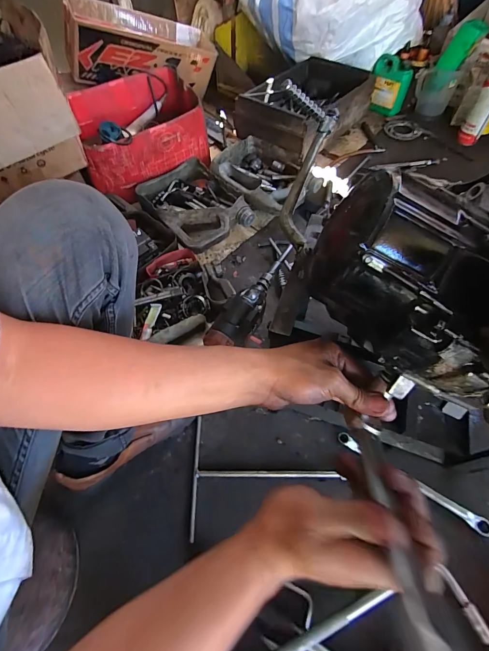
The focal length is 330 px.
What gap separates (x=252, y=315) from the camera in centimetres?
50.6

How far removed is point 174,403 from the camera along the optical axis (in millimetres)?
321

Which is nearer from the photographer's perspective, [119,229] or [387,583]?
[387,583]

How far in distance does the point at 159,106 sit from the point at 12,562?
119.1 cm

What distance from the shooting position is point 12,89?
507 millimetres

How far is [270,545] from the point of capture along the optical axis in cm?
28.2

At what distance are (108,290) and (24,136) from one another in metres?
0.46

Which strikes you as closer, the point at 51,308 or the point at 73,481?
the point at 51,308

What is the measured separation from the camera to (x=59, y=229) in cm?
29.8

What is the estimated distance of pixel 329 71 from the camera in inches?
42.83

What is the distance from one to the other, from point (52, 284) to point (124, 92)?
1008 mm

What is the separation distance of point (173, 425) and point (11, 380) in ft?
1.24

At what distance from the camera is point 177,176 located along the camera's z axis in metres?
0.94

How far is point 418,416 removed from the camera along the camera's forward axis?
0.67 m

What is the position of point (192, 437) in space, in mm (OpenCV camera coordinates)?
(-104, 213, 667)

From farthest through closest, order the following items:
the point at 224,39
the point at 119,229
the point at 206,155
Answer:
the point at 224,39
the point at 206,155
the point at 119,229

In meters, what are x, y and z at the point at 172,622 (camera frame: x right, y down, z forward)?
(-0.055, 0.221, 0.275)

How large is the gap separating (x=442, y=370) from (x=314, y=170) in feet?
2.89

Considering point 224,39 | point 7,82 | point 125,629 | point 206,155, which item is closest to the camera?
point 125,629

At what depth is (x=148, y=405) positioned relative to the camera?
313mm

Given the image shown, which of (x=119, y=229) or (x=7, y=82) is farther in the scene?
(x=7, y=82)

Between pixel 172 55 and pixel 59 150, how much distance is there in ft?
2.25

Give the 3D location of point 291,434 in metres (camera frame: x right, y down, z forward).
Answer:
(0.087, 0.204, 0.662)
